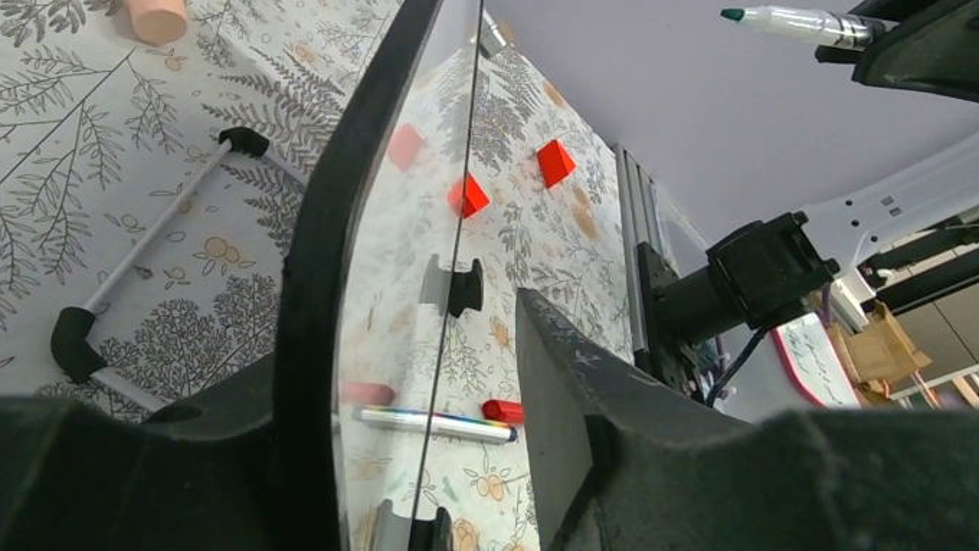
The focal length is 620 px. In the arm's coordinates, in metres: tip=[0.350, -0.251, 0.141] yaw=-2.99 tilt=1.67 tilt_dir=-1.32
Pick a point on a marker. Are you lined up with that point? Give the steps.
Marker: at (844, 30)
Spot straight below the gripper: (195, 483)
Error right in the picture ≈ 0.069 m
Error up in the picture ≈ 0.083 m
Picture right, in the arm's axes = (cos(yaw), sin(yaw)) = (cos(-2.99), sin(-2.99)) = (-0.989, -0.151)
Picture up, in the arm's axes = (-sin(yaw), cos(yaw)) = (0.151, -0.989)
Move = error right * picture right + error up * picture up = 0.069 * (-0.989, -0.151) + 0.083 * (0.151, -0.989) = (-0.056, -0.093) m
New position = tip + move = (0.350, -0.251) + (-0.056, -0.093) = (0.294, -0.344) m
Length of the move = sqrt((-0.056)^2 + (-0.093)^2) = 0.109 m
Lined up (within 0.02 m)? 0.109 >= 0.02, so no
